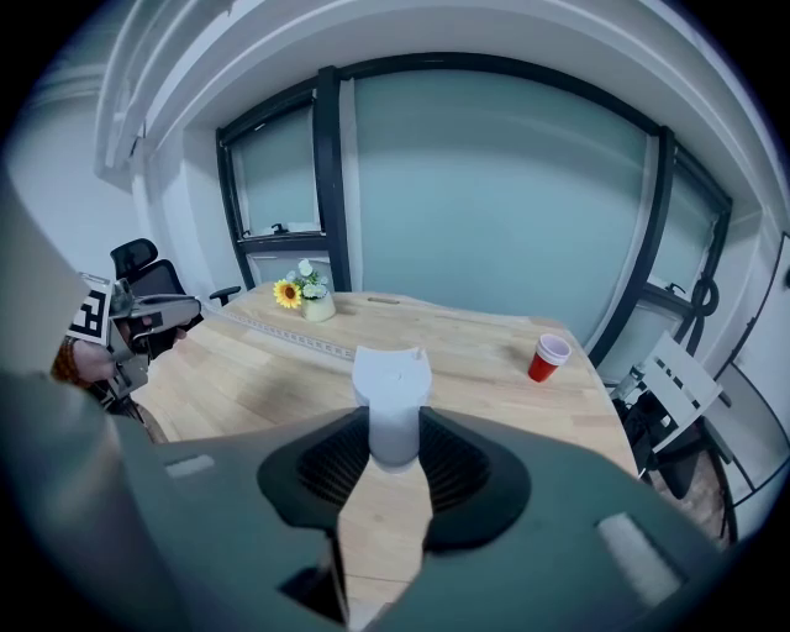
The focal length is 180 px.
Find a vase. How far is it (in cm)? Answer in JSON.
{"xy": [316, 310], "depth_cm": 53.9}
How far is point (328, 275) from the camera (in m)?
1.104
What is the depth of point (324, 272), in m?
1.098
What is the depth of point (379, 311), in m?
0.614
